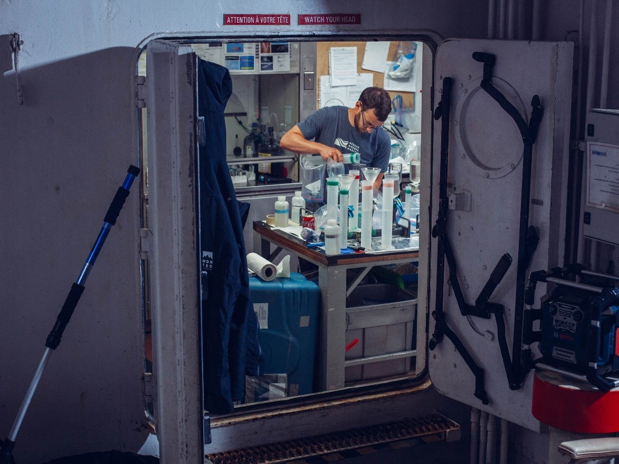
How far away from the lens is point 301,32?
125 inches

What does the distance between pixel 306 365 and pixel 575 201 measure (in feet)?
6.01

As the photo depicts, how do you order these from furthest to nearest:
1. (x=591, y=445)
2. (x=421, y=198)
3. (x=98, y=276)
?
1. (x=421, y=198)
2. (x=98, y=276)
3. (x=591, y=445)

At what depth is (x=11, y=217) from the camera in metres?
2.91

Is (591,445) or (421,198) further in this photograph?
(421,198)

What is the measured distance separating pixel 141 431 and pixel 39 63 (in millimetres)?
1523

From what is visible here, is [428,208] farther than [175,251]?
Yes

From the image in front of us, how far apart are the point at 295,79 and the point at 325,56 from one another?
1.91 ft

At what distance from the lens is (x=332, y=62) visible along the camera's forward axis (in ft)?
22.4

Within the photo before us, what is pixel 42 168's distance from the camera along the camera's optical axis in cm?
292

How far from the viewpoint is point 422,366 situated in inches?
149

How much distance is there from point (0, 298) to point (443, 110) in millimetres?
1939

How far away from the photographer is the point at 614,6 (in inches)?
109

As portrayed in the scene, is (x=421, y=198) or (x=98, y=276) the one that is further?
(x=421, y=198)

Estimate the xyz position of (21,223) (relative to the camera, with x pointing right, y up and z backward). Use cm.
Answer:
(-109, 3, -293)

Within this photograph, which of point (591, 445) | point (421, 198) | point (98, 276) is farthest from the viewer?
point (421, 198)

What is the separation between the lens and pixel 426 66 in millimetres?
3589

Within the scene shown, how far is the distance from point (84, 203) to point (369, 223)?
1693 millimetres

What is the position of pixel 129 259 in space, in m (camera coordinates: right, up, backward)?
(-0.72, -0.11, -3.08)

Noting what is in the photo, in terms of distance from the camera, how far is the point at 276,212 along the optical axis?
4765 mm

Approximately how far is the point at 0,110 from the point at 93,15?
19.3 inches

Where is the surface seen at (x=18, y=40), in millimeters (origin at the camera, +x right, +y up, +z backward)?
(-1036, 681, -2745)

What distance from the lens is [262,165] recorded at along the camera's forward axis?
6.41 metres
